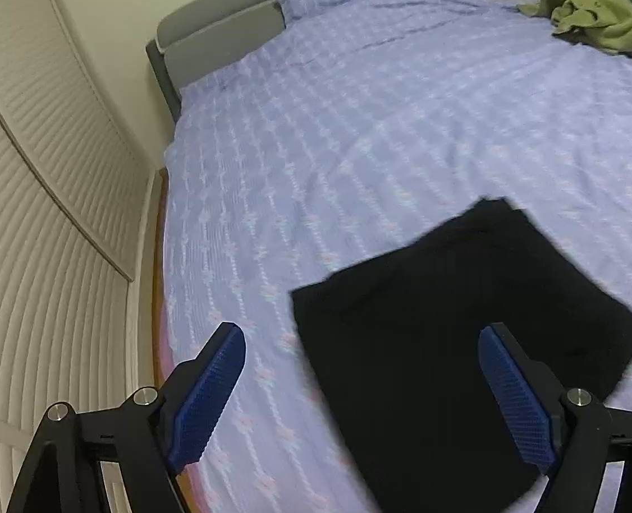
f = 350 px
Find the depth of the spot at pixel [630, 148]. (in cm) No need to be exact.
around 43cm

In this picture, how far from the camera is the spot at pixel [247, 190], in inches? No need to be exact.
around 27in

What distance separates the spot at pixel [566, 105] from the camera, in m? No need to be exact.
around 0.56m

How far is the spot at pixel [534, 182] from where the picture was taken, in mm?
around 470mm

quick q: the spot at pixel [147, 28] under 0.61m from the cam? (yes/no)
no

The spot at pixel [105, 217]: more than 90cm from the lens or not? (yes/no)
yes

